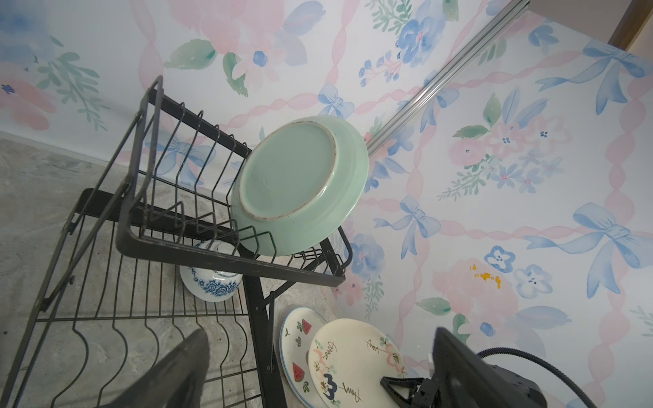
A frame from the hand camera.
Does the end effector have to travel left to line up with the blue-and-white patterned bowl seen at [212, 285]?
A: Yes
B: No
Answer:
A: Yes
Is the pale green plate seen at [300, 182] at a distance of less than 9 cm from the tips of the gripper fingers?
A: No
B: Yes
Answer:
A: No
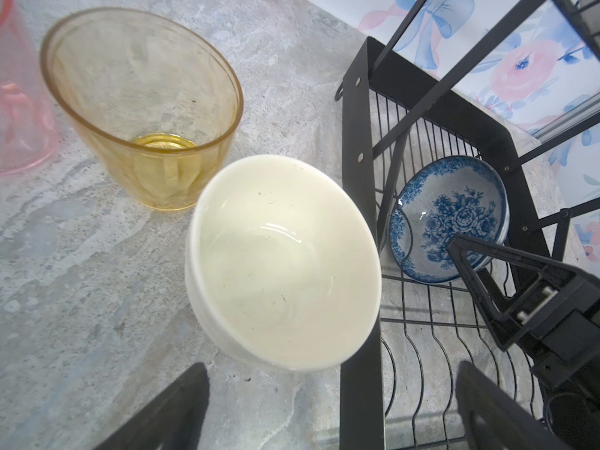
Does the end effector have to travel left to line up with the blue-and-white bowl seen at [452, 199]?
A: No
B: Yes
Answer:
A: No
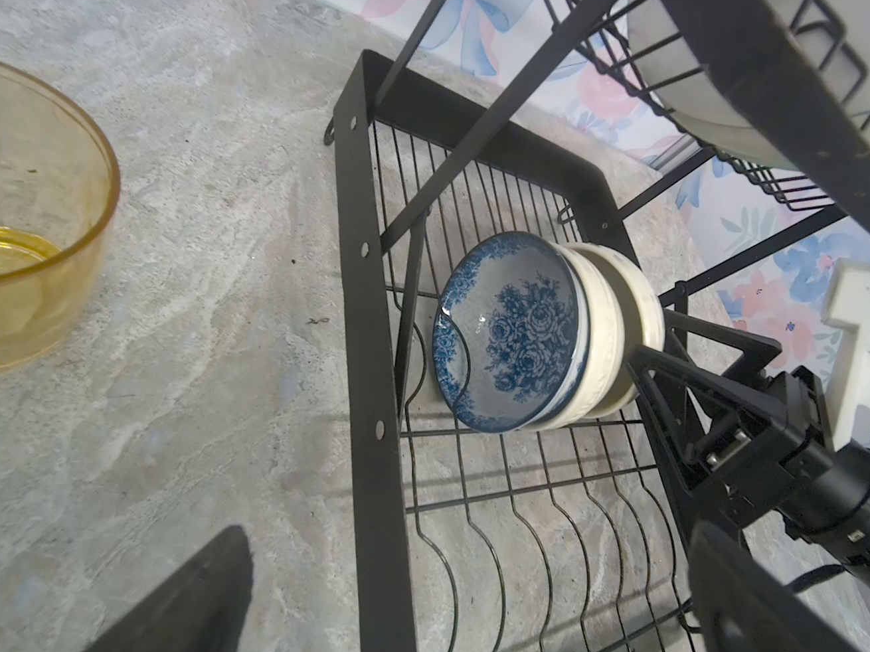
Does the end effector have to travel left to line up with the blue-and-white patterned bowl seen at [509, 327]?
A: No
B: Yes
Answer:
A: No
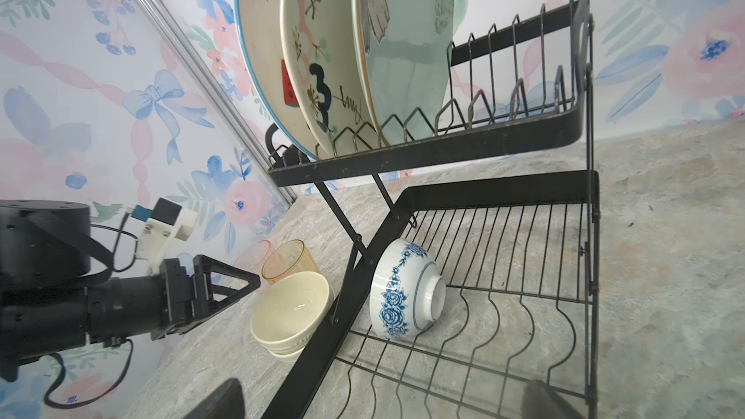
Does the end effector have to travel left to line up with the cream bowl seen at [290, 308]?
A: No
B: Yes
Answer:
B: Yes
